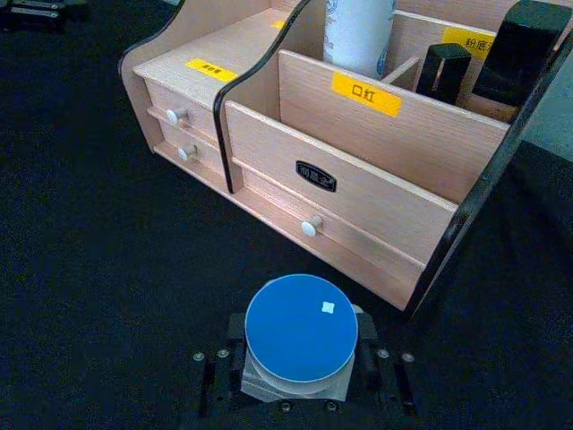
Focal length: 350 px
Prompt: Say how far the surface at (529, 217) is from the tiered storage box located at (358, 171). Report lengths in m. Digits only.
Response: 0.174

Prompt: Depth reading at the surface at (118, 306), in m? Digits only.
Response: 0.238

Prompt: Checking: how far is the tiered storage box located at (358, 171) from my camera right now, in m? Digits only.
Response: 0.190

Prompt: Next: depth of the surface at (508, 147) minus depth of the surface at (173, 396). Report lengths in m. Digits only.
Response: -0.028

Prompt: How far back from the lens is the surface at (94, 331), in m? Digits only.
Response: 0.227

